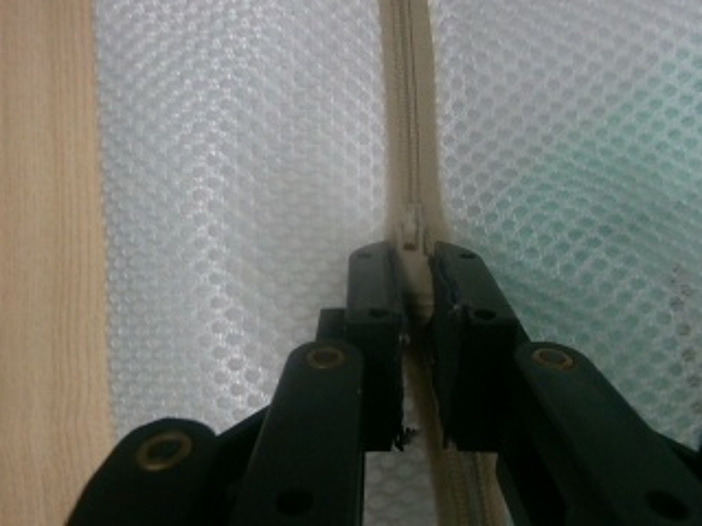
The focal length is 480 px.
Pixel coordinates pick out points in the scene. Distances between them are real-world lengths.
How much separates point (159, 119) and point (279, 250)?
0.049m

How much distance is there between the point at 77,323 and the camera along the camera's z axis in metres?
0.139

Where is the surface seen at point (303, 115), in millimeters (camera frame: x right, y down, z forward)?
(-13, -40, 128)

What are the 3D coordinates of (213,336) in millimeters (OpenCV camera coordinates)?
(-36, 19, 128)

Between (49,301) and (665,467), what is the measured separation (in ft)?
0.498

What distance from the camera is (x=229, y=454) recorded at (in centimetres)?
6.3

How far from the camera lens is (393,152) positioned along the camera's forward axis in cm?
10.6

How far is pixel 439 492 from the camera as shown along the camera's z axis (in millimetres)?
94

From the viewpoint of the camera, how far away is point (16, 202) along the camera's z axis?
0.470 feet

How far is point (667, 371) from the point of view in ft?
0.380

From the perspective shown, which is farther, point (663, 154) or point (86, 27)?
point (86, 27)

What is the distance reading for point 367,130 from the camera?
0.361 ft

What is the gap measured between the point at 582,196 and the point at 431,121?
1.84 inches

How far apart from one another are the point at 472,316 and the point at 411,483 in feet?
0.139

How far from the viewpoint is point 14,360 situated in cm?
13.9

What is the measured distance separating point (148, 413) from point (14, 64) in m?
0.113

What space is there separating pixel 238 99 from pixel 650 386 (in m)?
0.126

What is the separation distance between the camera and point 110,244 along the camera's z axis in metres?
0.137

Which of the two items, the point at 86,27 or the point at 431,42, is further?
the point at 86,27

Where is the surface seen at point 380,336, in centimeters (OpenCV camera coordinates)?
(0.5, 1.2, 7.6)
